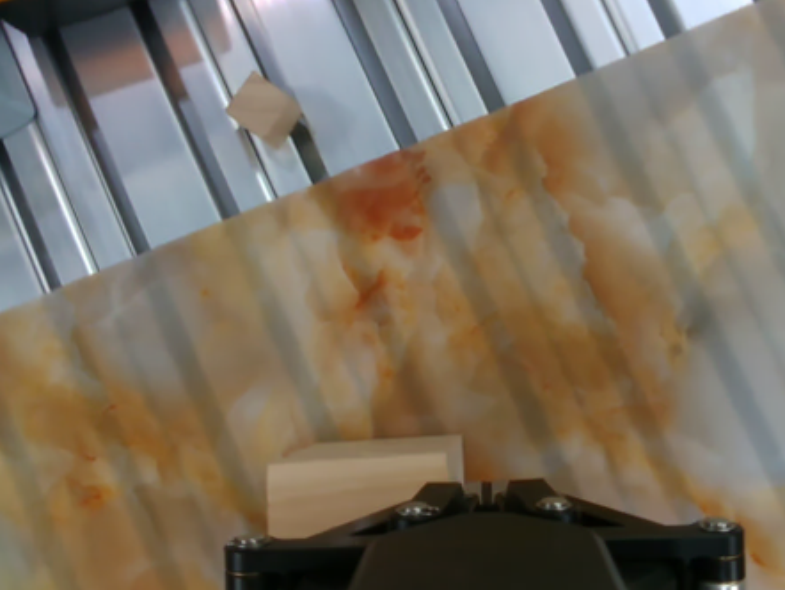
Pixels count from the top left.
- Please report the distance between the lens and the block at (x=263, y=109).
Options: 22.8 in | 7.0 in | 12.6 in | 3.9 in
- 12.6 in
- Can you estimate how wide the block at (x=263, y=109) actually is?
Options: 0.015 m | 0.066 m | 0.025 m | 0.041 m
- 0.025 m
